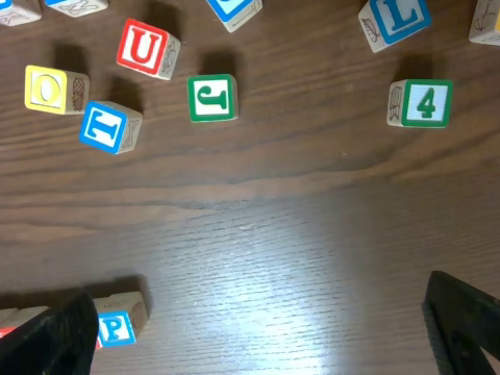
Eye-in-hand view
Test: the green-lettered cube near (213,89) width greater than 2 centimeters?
yes
